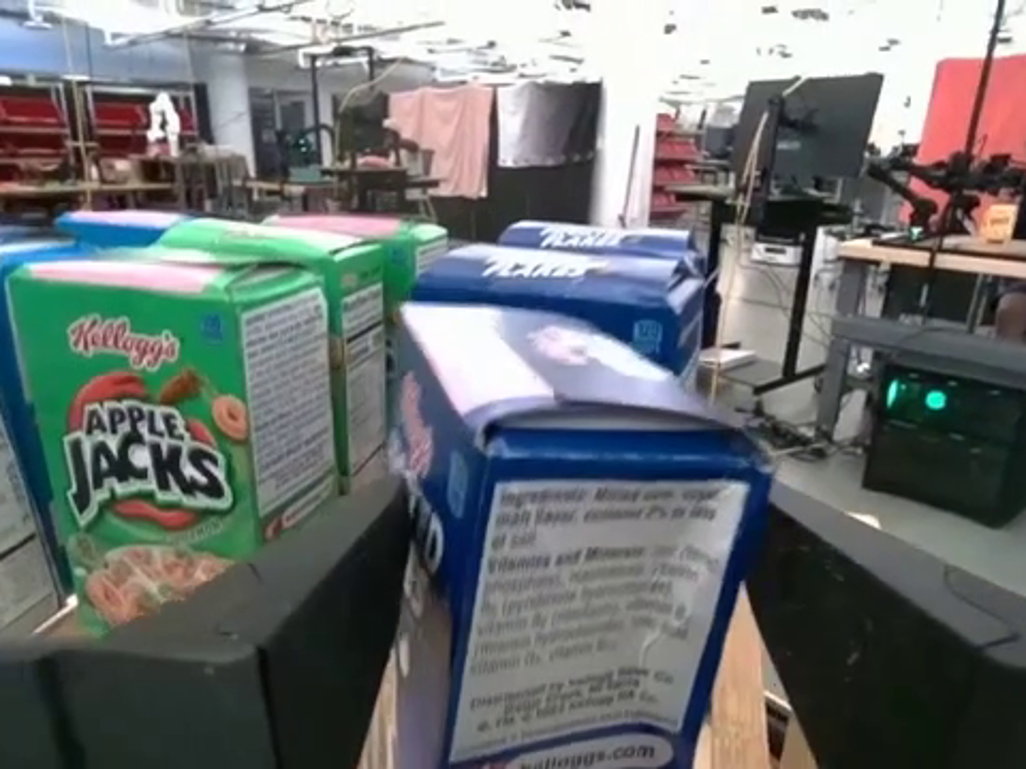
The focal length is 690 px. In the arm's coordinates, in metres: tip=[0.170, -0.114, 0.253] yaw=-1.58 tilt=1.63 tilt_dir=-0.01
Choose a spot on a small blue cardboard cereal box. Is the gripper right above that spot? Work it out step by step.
Small blue cardboard cereal box: pixel (567, 532)
Spot straight below the gripper: (573, 505)
Offset right in the image ≈ -0.004 m
Offset up in the image ≈ -0.027 m
Image right, in the arm's axes = (cos(yaw), sin(yaw)) = (cos(-1.58), sin(-1.58)) = (-0.009, -1.000)
Image up, in the arm's axes = (-sin(yaw), cos(yaw)) = (1.000, -0.009)
Move = offset right · image right + offset up · image up = -0.004 · (-0.009, -1.000) + (-0.027) · (1.000, -0.009) = (-0.027, 0.004) m
New position = tip + move = (0.170, -0.114) + (-0.027, 0.004) = (0.143, -0.110) m
Length of the move = √((-0.027)² + 0.004²) = 0.027 m
Lined up (within 0.02 m)? 0.027 ≥ 0.02, so no
